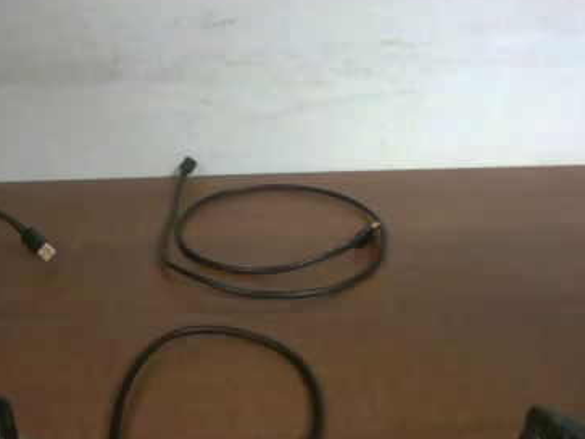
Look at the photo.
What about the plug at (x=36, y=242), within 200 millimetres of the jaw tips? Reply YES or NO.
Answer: NO
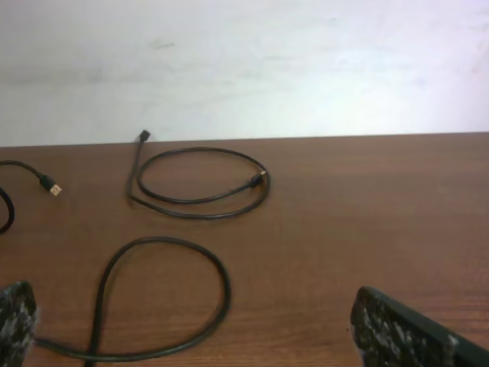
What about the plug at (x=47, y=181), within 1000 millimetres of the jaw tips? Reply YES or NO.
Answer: YES
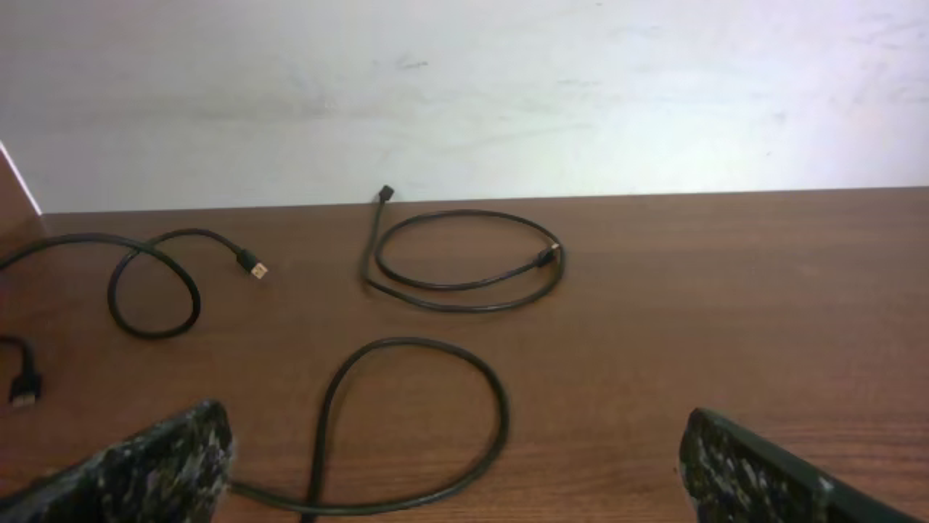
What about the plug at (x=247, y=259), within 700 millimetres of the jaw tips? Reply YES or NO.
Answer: YES
